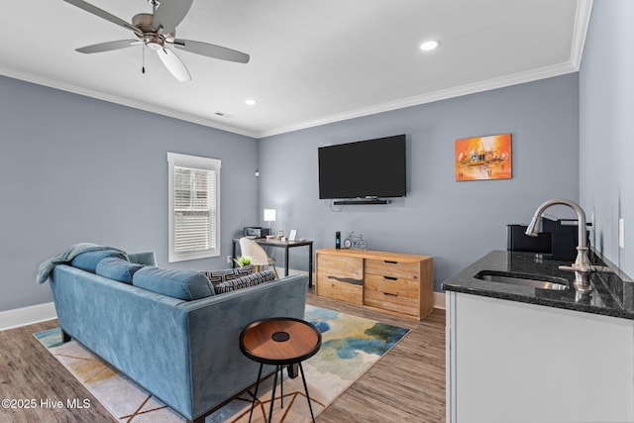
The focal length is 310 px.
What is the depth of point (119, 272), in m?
2.13
